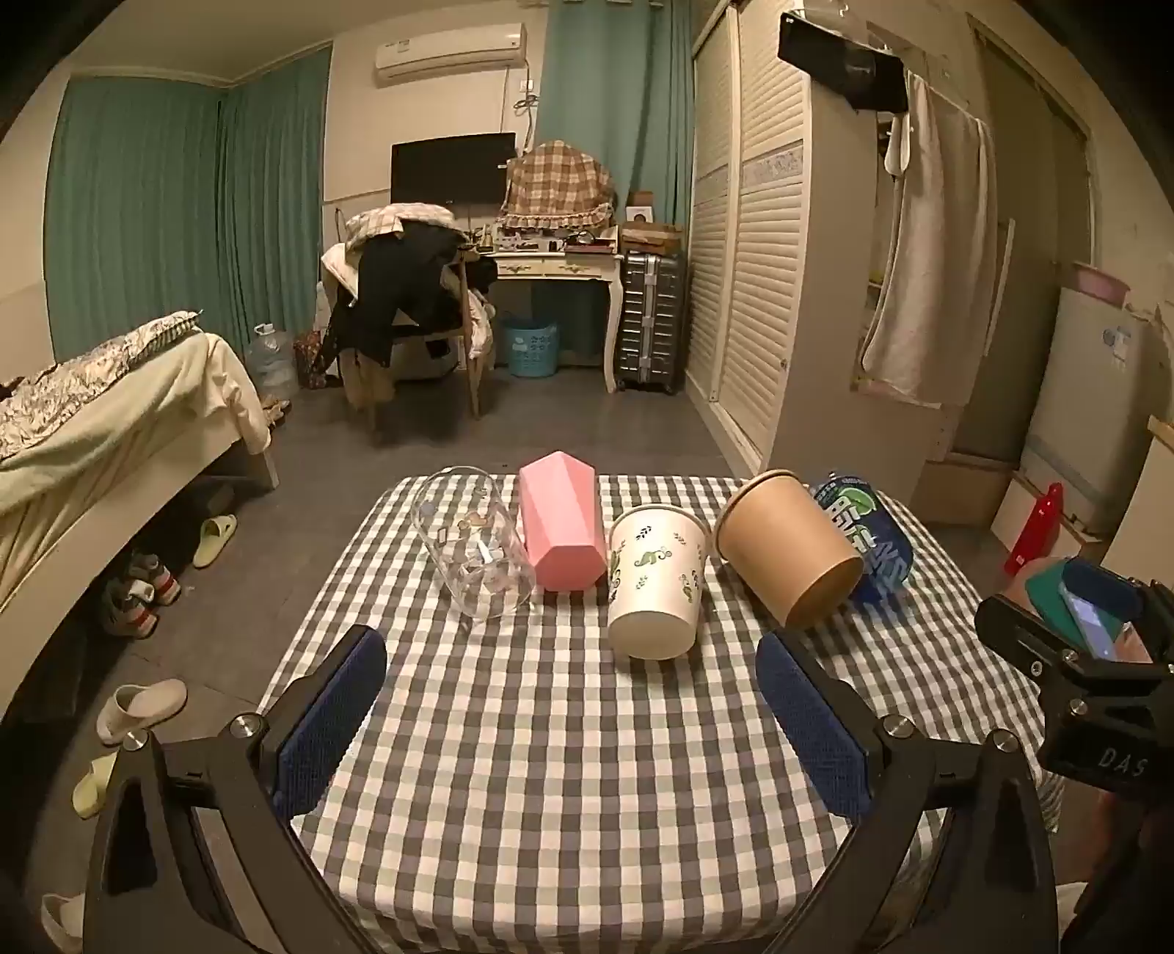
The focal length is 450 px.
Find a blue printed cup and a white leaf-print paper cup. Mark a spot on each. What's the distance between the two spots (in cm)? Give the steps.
Blue printed cup: at (870, 540), depth ~ 27.9 cm
White leaf-print paper cup: at (657, 580), depth ~ 25.5 cm
Gap in the image plane ~ 17.2 cm
Depth gap = 27.9 - 25.5 = 2.4 cm
Straight-line distance = sqrt(gap in the image plane**2 + depth gap**2) = sqrt(17.2**2 + 2.4**2) = 17.4 cm
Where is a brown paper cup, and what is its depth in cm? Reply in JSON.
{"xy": [789, 551], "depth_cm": 26.7}
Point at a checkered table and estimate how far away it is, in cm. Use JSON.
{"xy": [558, 771], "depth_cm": 20.5}
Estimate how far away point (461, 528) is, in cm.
29.7
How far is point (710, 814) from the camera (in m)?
0.18
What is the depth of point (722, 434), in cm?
170.1
